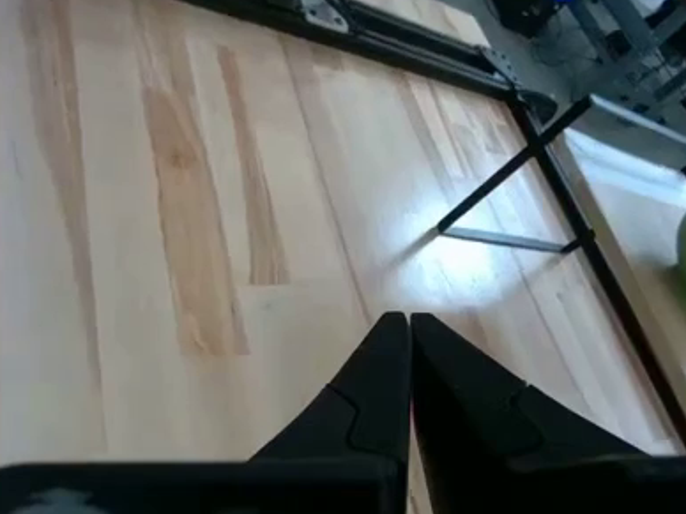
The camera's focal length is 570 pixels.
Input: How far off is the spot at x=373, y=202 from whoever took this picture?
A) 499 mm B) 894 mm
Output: A)
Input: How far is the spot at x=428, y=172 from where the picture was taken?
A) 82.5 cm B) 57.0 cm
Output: B)
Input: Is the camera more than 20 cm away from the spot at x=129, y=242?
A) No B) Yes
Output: B)
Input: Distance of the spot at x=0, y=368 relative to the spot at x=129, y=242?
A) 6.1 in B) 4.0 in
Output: B)
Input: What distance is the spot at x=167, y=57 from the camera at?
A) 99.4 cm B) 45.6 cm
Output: B)
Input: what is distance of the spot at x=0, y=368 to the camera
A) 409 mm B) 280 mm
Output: B)
